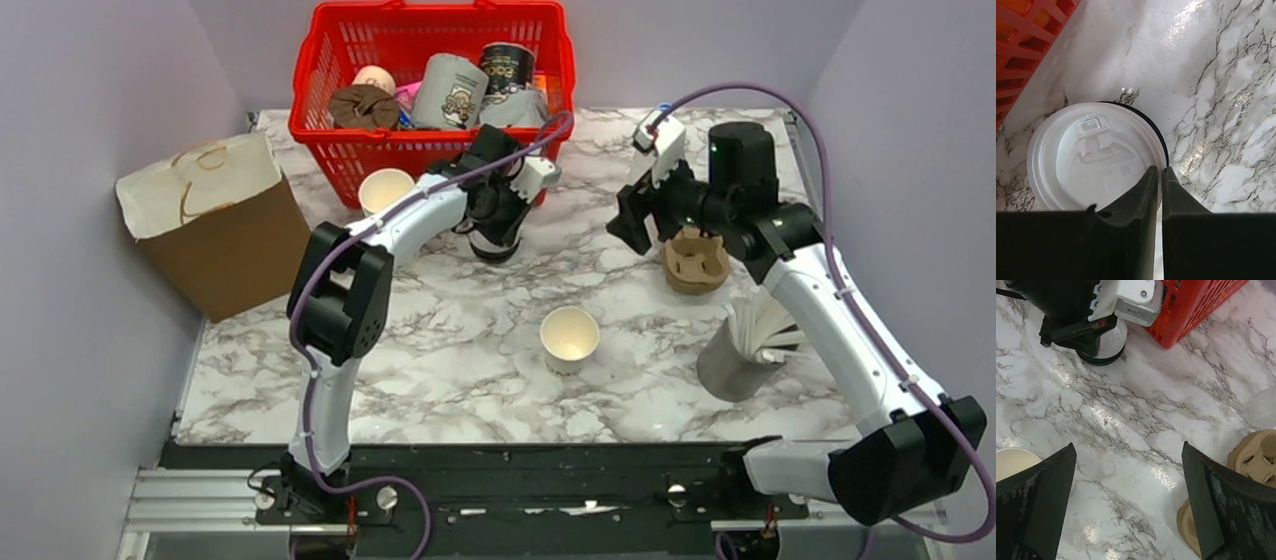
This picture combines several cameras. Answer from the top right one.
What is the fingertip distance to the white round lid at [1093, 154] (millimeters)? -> 58 millimetres
